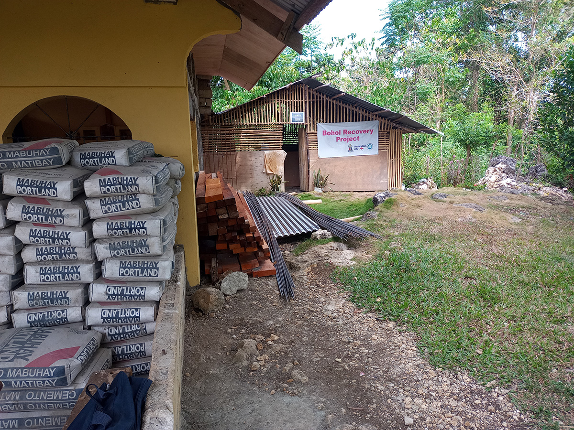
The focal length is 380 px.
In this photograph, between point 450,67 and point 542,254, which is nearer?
point 542,254

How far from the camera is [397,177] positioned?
49.3 feet

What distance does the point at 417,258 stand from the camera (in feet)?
19.0

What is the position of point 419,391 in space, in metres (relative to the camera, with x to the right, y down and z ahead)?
(1.10, 1.46, 3.15)

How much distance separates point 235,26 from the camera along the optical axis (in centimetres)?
418

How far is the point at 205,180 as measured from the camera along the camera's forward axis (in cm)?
719

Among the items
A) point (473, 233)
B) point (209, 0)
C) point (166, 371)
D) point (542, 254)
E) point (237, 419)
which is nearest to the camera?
point (166, 371)

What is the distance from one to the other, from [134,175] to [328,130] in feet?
39.7

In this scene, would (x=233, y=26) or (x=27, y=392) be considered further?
(x=233, y=26)

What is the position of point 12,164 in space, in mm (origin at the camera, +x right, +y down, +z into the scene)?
(-2090, -387, 2887)

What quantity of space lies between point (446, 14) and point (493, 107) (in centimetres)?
639

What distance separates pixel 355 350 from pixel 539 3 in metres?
20.7

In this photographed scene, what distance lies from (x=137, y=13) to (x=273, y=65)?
53.8 ft

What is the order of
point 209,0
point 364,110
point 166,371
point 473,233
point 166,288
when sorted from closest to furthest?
point 166,371
point 166,288
point 209,0
point 473,233
point 364,110

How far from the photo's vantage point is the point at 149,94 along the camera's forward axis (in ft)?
13.7

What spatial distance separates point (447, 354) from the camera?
3564 mm

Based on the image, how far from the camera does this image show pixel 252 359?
3.62m

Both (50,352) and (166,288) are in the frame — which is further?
(166,288)

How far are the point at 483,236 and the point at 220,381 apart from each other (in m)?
5.86

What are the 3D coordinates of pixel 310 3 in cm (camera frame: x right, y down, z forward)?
(22, -203, 365)

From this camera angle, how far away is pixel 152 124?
13.9 feet

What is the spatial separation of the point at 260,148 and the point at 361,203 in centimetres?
466

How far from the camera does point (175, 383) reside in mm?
2404
